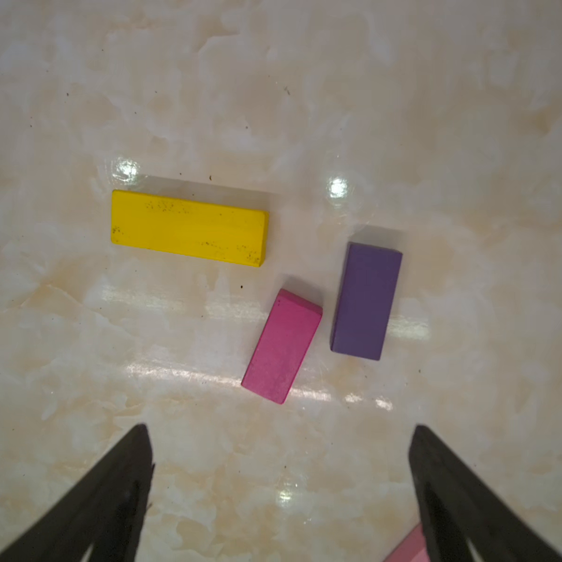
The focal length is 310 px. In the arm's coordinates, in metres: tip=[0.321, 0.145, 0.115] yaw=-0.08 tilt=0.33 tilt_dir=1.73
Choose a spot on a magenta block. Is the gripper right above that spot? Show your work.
Magenta block: pixel (294, 317)
Spot straight below the gripper: (302, 339)
Gap right in the image ≈ -0.005 m
Gap up in the image ≈ 0.013 m
Image right, in the arm's axes = (cos(yaw), sin(yaw)) = (cos(-0.08), sin(-0.08)) = (0.997, -0.080)
Image up, in the arm's axes = (-sin(yaw), cos(yaw)) = (0.080, 0.997)
Move = gap right × image right + gap up × image up = -0.005 × (0.997, -0.080) + 0.013 × (0.080, 0.997) = (-0.004, 0.013) m
Goal = tip + move = (0.321, 0.145) + (-0.004, 0.013) = (0.317, 0.158) m
Length of the move = √((-0.004)² + 0.013²) = 0.014 m
Lined up (within 0.02 m)? 0.014 < 0.02, so yes
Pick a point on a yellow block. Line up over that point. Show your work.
Yellow block: pixel (195, 229)
Spot straight below the gripper: (302, 339)
Gap right in the image ≈ -0.064 m
Gap up in the image ≈ 0.060 m
Image right, in the arm's axes = (cos(yaw), sin(yaw)) = (cos(-0.08), sin(-0.08)) = (0.997, -0.080)
Image up, in the arm's axes = (-sin(yaw), cos(yaw)) = (0.080, 0.997)
Move = gap right × image right + gap up × image up = -0.064 × (0.997, -0.080) + 0.060 × (0.080, 0.997) = (-0.059, 0.065) m
Goal = tip + move = (0.321, 0.145) + (-0.059, 0.065) = (0.262, 0.210) m
Length of the move = √((-0.059)² + 0.065²) = 0.088 m
Lined up to begin with (within 0.02 m)? 0.088 ≥ 0.02, so no
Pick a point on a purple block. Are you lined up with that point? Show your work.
Purple block: pixel (373, 264)
Spot straight below the gripper: (302, 339)
Gap right in the image ≈ 0.039 m
Gap up in the image ≈ 0.042 m
Image right, in the arm's axes = (cos(yaw), sin(yaw)) = (cos(-0.08), sin(-0.08)) = (0.997, -0.080)
Image up, in the arm's axes = (-sin(yaw), cos(yaw)) = (0.080, 0.997)
Move = gap right × image right + gap up × image up = 0.039 × (0.997, -0.080) + 0.042 × (0.080, 0.997) = (0.042, 0.039) m
Goal = tip + move = (0.321, 0.145) + (0.042, 0.039) = (0.363, 0.184) m
Length of the move = √(0.042² + 0.039²) = 0.057 m
Lined up (within 0.02 m)? 0.057 ≥ 0.02, so no
